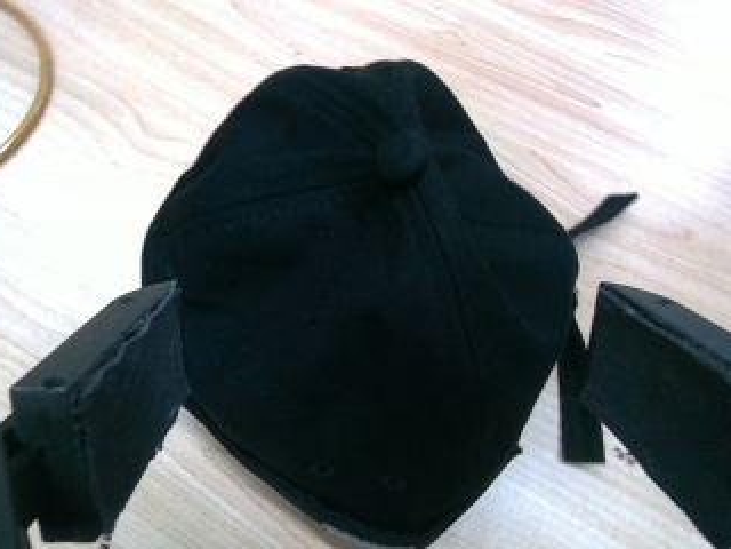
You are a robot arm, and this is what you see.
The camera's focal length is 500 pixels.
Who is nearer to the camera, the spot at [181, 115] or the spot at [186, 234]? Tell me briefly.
The spot at [186, 234] is closer.
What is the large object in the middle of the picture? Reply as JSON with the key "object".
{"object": "black cap"}
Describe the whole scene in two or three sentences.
A black fabric cap with a button on top lies on a light wood-grain surface, with a strap showing at its right side. Two dark gripper fingers reach in from the left and right edges, on either side of the cap. Part of a curved, golden-brown object is visible at the upper left.
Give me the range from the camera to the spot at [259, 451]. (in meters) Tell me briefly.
The spot at [259, 451] sits about 0.168 metres away.
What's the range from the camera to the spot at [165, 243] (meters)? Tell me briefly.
It's roughly 0.184 metres from the lens.
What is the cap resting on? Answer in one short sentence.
The cap is resting on a pale surface with a wood-grain pattern.
